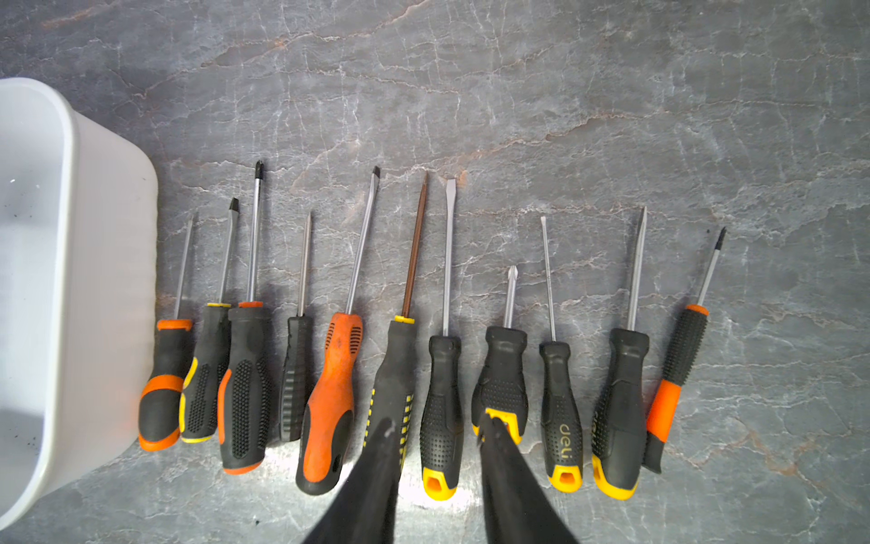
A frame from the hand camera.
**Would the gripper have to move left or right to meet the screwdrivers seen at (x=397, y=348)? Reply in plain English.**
Left!

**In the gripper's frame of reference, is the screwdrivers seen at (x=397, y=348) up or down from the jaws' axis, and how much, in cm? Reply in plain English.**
Move the gripper 4.1 centimetres down.

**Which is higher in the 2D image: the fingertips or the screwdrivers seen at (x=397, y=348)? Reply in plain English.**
In the 2D image, the screwdrivers seen at (x=397, y=348) appears higher than the fingertips.

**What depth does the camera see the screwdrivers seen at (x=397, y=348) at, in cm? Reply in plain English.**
I'd say 19.1 centimetres.

